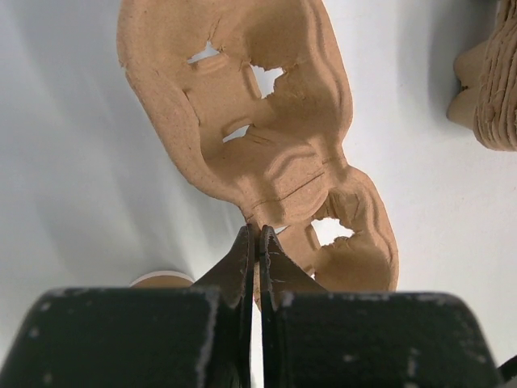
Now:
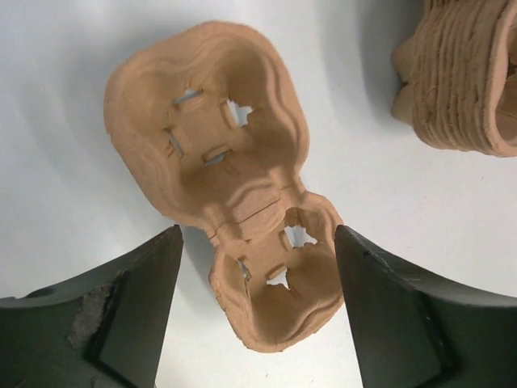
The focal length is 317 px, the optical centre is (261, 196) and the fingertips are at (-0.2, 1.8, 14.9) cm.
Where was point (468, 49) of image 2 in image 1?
out of view
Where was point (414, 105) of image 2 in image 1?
[479, 105]
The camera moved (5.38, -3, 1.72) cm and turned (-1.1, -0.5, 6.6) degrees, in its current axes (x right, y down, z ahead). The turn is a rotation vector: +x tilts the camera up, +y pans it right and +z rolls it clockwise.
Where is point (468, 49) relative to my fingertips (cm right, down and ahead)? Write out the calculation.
Same point in image 1: out of view, so can't triangulate
Estimated depth ~ 18.5 cm
Right of the camera ~ 12.2 cm
Down from the camera ~ -8.7 cm
From the fingertips = (right, down, depth) - fingertips = (12.2, -8.7, 18.5) - (-0.2, 1.8, 14.9) = (12.4, -10.5, 3.6) cm
Would closing now pinch that exact spot? no
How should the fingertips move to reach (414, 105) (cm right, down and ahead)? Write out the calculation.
Same point in image 1: (479, 105)
Lens distortion: small
With the camera's turn undone = (479, 105) rotated by (1.1, 0.5, -6.6) degrees = (472, 73)
Shift in x = 472 - 414 = 58 px
Pixels from centre = 472 - 261 = 211 px
Depth = (focal length * move right - pixels from centre * move ahead) / shift = (317 * 5.38 - 211 * 1.72) / 58 = (1705.46 - 362.92) / 58 = 1342.54 / 58 = 23.1 cm
Right of the camera ~ 11.3 cm
Down from the camera ~ -6.7 cm
From the fingertips = (right, down, depth) - fingertips = (11.3, -6.7, 23.1) - (-0.2, 1.8, 14.9) = (11.5, -8.5, 8.2) cm
Would closing now pinch that exact spot? no
